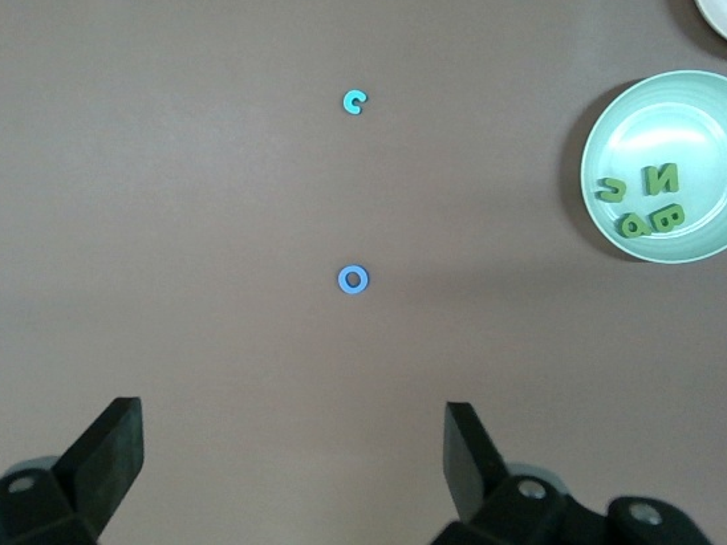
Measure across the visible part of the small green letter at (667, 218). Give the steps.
Actual size ≈ 3.3 cm
Edge pixels: (654, 226), (682, 211)
Size in pixels = √((682 − 654)² + (226 − 211)²) = 32 px
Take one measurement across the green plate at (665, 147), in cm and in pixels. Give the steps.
Actual size ≈ 19.5 cm
Edge pixels: (663, 73), (663, 261)
Size in pixels = 261 − 73 = 188 px
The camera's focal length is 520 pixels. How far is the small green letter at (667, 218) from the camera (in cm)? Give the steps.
Depth = focal length × actual size ÷ size in pixels = 520 × 3.3 ÷ 32 = 53.6 cm
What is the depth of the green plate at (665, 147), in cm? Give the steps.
Depth = focal length × actual size ÷ size in pixels = 520 × 19.5 ÷ 188 = 53.9 cm
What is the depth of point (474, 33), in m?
0.545
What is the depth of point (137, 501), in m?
0.641
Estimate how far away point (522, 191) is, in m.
0.563
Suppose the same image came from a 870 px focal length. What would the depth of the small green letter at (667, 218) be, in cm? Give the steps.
Depth = focal length × actual size ÷ size in pixels = 870 × 3.3 ÷ 32 = 89.7 cm
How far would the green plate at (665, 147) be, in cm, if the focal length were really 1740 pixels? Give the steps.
Depth = focal length × actual size ÷ size in pixels = 1740 × 19.5 ÷ 188 = 180.5 cm
